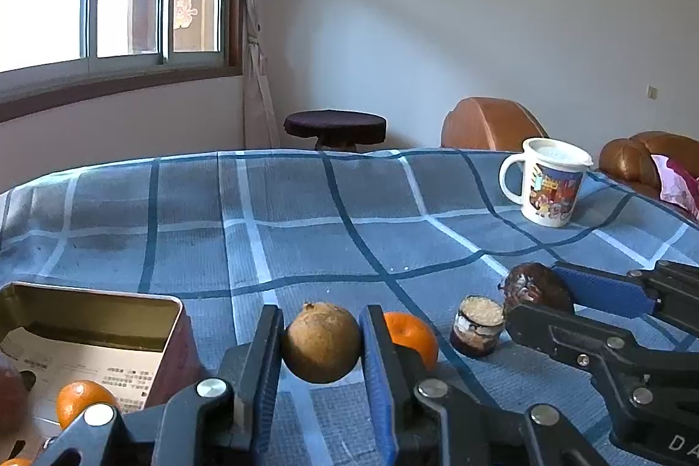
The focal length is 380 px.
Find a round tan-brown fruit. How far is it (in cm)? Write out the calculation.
Position in the image: (321, 342)
Endpoints: (289, 327), (357, 361)
Span in pixels = √((357 - 289)² + (361 - 327)²) = 76 px
True span ≈ 2.2 cm
Distance = focal length · true span / span in pixels = 380 · 2.2 / 76 = 11.0 cm
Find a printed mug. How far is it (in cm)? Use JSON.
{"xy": [556, 165], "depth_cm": 38.2}
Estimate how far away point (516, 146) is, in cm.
120.8
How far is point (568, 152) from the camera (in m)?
0.417
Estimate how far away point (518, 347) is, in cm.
22.9
